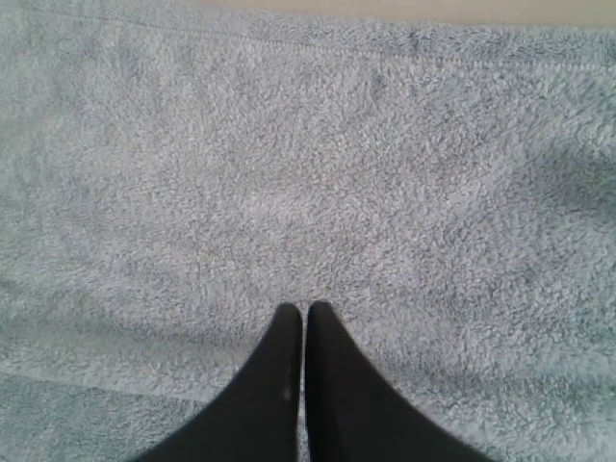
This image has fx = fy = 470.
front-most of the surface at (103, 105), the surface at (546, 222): the surface at (546, 222)
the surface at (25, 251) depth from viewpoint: 31.0 centimetres
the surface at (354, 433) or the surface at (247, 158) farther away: the surface at (247, 158)
